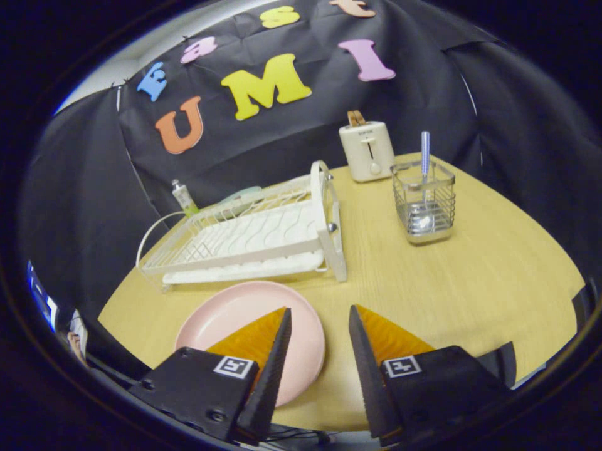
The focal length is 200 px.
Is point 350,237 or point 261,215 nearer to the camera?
point 350,237

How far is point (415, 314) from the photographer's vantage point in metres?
0.167

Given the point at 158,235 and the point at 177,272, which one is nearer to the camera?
the point at 177,272

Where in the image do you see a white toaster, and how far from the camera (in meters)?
(367, 151), 0.437 meters

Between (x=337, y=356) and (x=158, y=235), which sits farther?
(x=158, y=235)

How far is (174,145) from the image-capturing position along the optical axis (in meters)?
0.809

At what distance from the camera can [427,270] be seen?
213 mm

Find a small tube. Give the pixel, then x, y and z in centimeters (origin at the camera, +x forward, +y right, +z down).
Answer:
(185, 198), at (68.0, -44.8, -12.2)

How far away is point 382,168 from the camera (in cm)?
44.9

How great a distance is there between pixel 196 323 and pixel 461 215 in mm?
467

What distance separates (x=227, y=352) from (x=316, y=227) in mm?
163

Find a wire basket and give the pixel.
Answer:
[423,202]

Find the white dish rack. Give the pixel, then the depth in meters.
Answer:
(253,235), 0.429 meters

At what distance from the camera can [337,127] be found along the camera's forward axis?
0.704 meters

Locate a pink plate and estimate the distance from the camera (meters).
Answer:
(236, 313), 0.245 meters

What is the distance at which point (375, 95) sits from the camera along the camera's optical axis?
59.8cm

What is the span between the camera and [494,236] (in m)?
0.191

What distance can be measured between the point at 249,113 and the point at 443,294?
3.003ft

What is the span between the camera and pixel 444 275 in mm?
194

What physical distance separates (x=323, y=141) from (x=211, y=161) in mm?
526

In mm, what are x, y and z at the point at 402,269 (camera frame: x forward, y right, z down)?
(233, 130, 65)

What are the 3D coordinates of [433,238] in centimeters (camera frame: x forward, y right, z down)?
(23.6, 18.2, 1.9)

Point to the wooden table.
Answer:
(479, 282)
